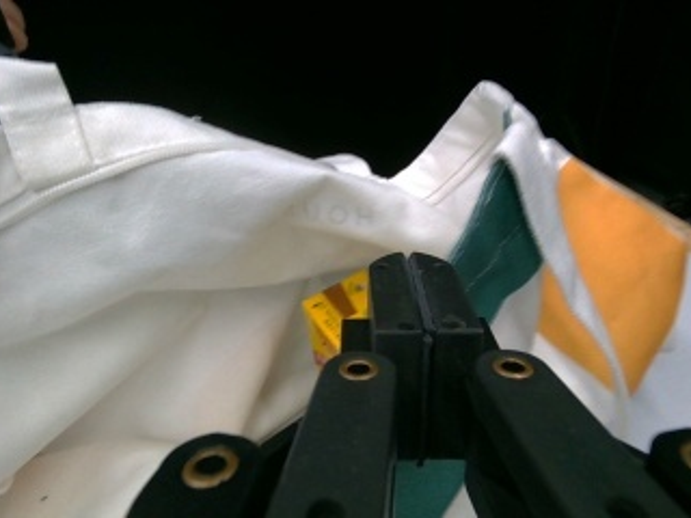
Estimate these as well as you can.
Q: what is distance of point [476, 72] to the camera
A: 51.7 inches
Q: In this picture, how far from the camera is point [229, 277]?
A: 8.2 inches
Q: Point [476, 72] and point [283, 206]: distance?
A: 51.0 inches
